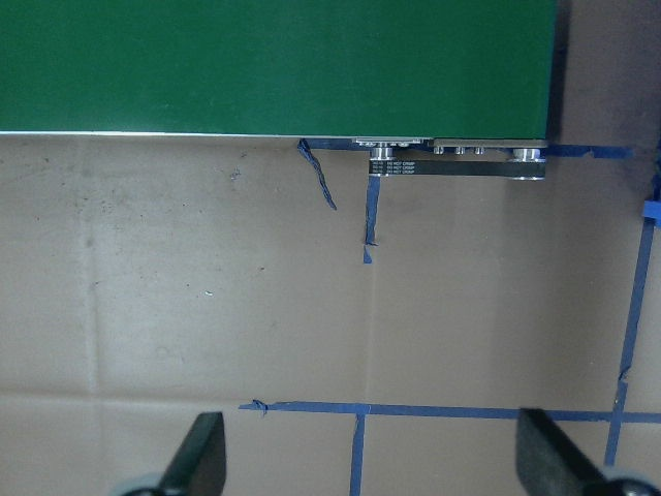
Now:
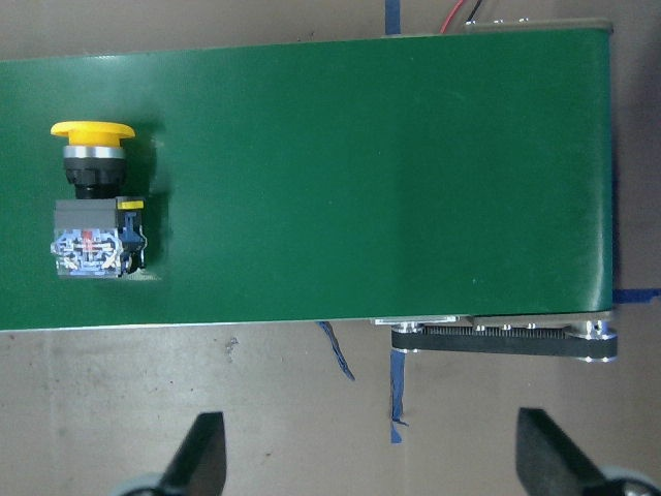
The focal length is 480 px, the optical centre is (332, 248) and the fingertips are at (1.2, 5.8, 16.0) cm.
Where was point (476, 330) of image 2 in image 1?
[436, 152]
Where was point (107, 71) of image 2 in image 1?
out of view
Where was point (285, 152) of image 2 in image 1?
out of view
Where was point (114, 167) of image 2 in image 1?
out of view
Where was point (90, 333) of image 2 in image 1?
[114, 157]
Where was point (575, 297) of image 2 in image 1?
[516, 123]
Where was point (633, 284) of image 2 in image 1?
[570, 141]
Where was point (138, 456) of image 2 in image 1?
[154, 266]
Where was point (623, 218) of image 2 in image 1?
[568, 83]
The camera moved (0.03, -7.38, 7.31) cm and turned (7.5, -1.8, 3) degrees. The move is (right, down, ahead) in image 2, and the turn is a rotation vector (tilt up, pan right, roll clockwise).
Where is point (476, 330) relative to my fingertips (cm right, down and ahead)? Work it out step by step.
Match in image 1: (436, 152)
Lens distortion: small
With the camera's turn undone = (436, 152) rotated by (-7.5, 1.8, -3) degrees = (446, 210)
Disparity in y = 210 - 330 = -120 px
Pixels from centre = 210 - 248 = -38 px
Depth = (focal length × move down - pixels from centre × move ahead) / disparity = (480 × (-7.38) - (-38) × 7.31) / (-120) = (-3542.4 - (-277.78)) / (-120) = -3264.62 / (-120) = 27.2 cm
Right of the camera = (x - centre x) × depth / focal length = (476 - 332) × 27.2 / 480 = 8.2 cm
Down from the camera = (y - centre y) × depth / focal length = (330 - 248) × 27.2 / 480 = 4.6 cm
Offset = (right, down, depth) - fingertips = (8.2, 4.6, 27.2) - (1.2, 5.8, 16.0) = (7.0, -1.2, 11.2) cm
Between the fingers? no
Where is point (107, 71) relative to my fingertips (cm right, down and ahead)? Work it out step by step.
Match in image 1: out of view, so can't triangulate
Depth ≈ 26.6 cm
Right of the camera = (x - centre x) × depth / focal length = (107 - 332) × 26.6 / 480 = -12.5 cm
Down from the camera = (y - centre y) × depth / focal length = (71 - 248) × 26.6 / 480 = -9.8 cm
Offset = (right, down, depth) - fingertips = (-12.5, -9.8, 26.6) - (1.2, 5.8, 16.0) = (-13.7, -15.6, 10.6) cm
Between the fingers? no
